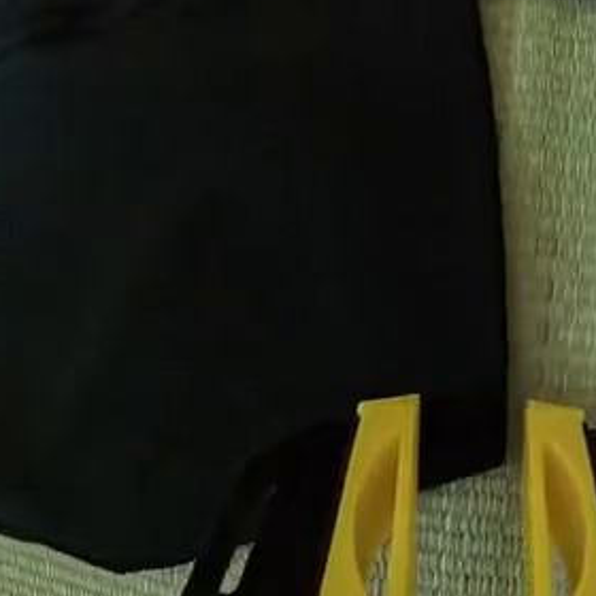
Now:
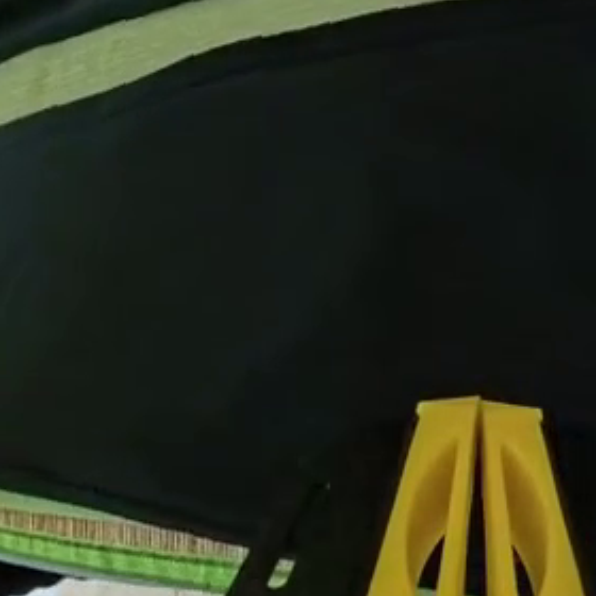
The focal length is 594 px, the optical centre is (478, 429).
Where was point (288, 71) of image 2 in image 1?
[129, 158]
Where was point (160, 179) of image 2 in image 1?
[3, 293]
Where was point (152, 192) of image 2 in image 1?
out of view
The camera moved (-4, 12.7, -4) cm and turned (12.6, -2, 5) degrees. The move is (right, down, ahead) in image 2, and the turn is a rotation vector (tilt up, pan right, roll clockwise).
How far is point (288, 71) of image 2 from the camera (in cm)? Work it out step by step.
In image 1: (129, 158)
Lens distortion: too large to triangulate
Depth by eye ≈ 25.2 cm
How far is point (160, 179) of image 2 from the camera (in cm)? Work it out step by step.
In image 1: (3, 293)
Lens distortion: too large to triangulate
Depth by eye ≈ 25.3 cm
